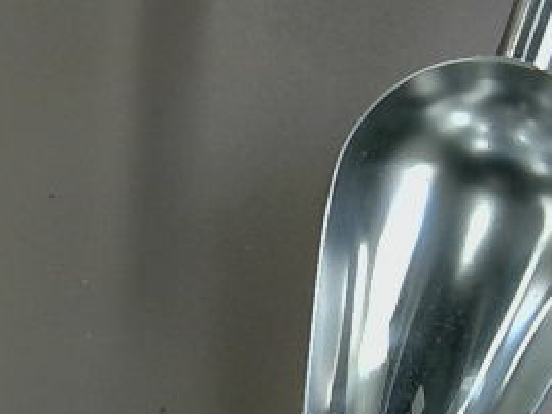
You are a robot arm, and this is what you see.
**Question:** Please tell me the depth of the surface at (468, 186) as seen from the camera. Report lengths in cm.
**Answer:** 33.1 centimetres

**Question:** Please give distance of the metal scoop at (472, 293) from the surface at (540, 71). Report lengths in cm.
**Answer:** 7.5 centimetres

**Question:** Which of the surface at (13, 13) and the metal scoop at (472, 293) is at the front, depth-wise?
**Answer:** the metal scoop at (472, 293)

**Question:** What's the camera depth reading for the surface at (69, 120)? Report lengths in cm.
**Answer:** 36.9 centimetres

**Question:** Let me know the depth of the surface at (540, 71). Report lengths in cm.
**Answer:** 31.3 centimetres

**Question:** Can you tell how far the surface at (165, 198) is from the camera? Report lengths in cm.
**Answer:** 36.0 centimetres

